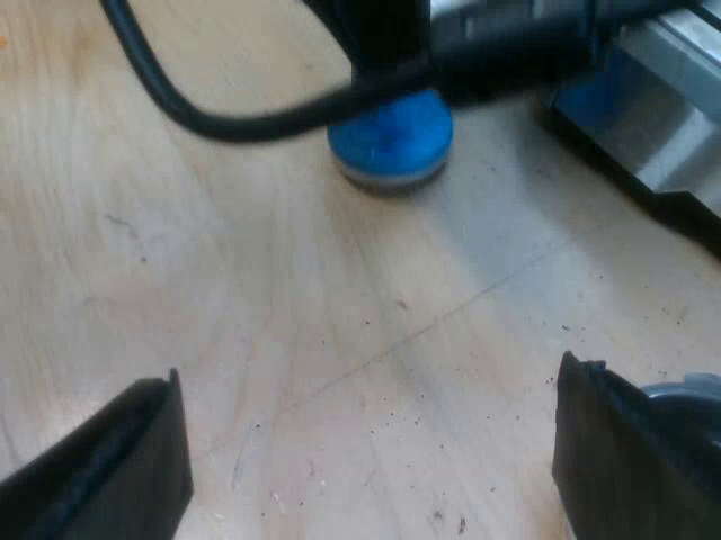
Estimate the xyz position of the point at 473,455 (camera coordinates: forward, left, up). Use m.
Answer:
(0.214, -0.032, -0.054)

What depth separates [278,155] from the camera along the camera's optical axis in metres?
0.292

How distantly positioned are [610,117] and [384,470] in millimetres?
148

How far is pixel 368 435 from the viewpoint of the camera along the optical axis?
0.722 feet

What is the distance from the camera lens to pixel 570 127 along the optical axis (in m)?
0.288

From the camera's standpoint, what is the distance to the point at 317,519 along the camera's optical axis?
20.7 centimetres

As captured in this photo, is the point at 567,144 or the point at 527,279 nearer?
the point at 527,279

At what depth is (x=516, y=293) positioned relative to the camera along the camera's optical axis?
0.805ft

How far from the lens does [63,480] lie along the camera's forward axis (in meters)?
0.074

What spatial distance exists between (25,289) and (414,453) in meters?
0.161

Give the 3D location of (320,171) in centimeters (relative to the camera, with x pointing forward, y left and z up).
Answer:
(28.5, 2.1, 4.6)

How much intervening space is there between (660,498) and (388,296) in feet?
0.557

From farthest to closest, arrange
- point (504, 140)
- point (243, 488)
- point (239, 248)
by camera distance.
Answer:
point (504, 140) → point (239, 248) → point (243, 488)

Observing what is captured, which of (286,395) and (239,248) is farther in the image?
(239,248)

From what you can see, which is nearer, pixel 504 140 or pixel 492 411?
pixel 492 411

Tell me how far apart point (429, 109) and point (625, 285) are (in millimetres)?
97

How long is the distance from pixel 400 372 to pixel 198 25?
0.218 metres

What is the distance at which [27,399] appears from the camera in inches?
9.34

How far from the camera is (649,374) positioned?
22.4 centimetres

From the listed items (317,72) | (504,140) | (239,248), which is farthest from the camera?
(317,72)

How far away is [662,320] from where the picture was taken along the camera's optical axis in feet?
0.771

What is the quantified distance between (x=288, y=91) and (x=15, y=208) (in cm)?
12.6

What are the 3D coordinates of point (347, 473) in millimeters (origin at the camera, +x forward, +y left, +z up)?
(214, 7, -59)
